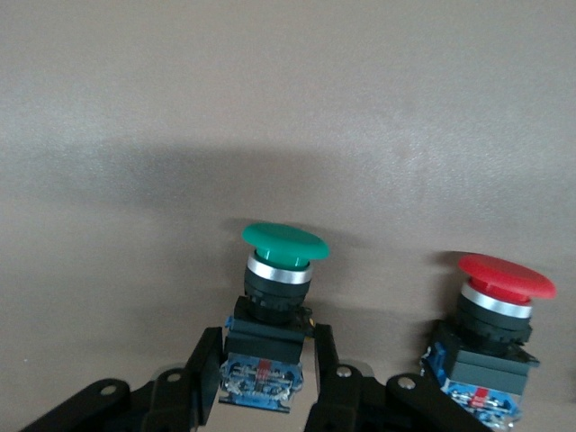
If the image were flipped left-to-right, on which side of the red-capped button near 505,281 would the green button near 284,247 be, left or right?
right
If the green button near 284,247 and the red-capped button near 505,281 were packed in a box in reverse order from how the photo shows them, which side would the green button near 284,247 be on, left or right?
right
